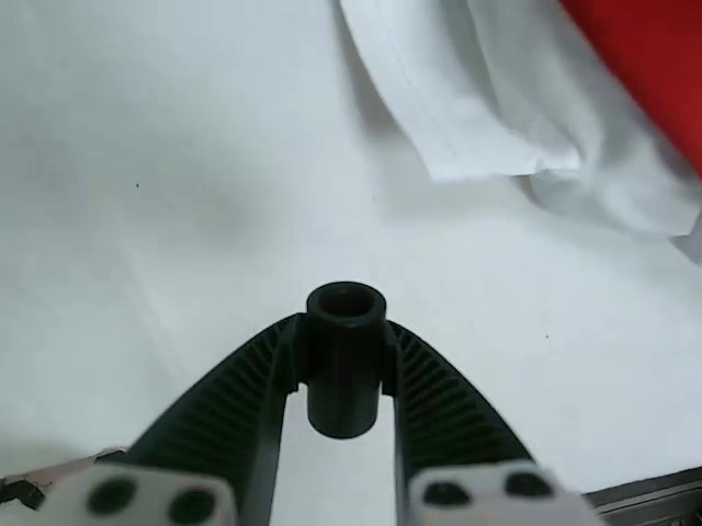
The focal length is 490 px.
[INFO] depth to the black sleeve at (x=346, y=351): 0.126 m
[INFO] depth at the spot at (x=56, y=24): 0.166 m
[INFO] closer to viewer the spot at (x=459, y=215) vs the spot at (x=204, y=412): the spot at (x=204, y=412)
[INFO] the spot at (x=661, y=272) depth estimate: 0.199 m
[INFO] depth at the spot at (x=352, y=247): 0.194 m
